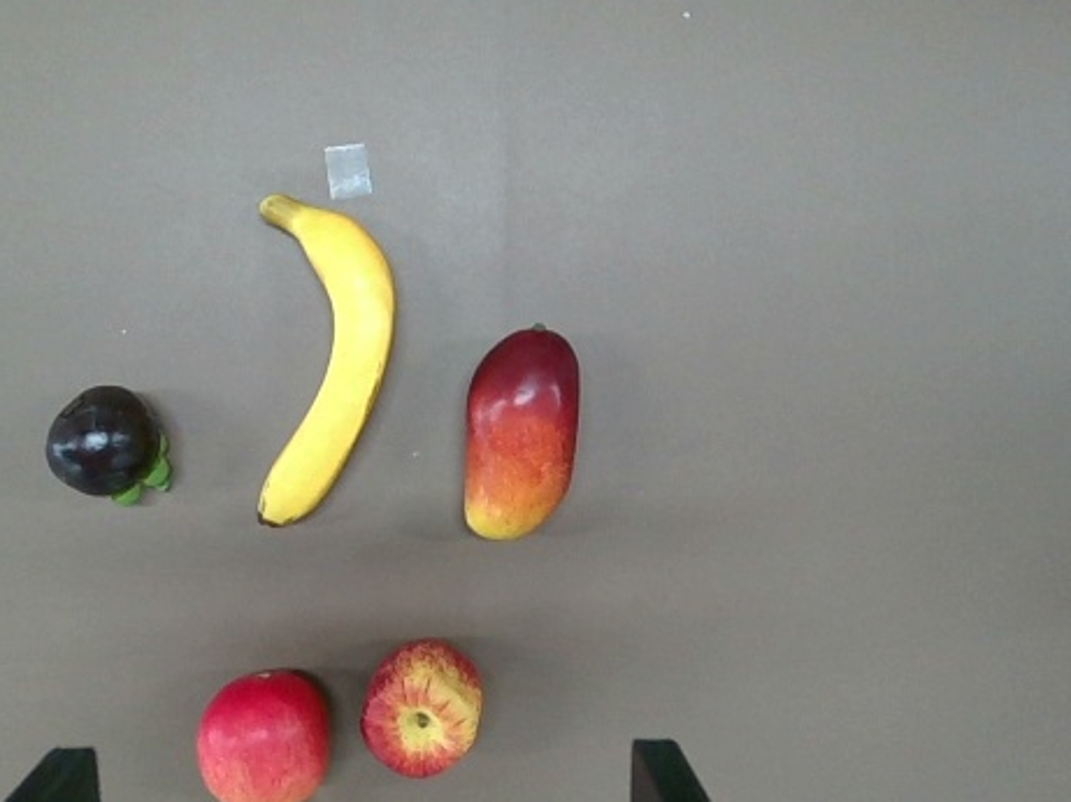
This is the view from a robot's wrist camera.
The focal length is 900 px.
(1) Dragging the mouse pointer from the dark purple fruit at (x=108, y=447) to the yellow banana at (x=344, y=256) in this image, which way would it move, left or right?
Solution: right
(2) With the camera looking straight north, which compass direction, west or east, leads from the dark purple fruit at (x=108, y=447) toward the apple at (x=423, y=705)?
Solution: east
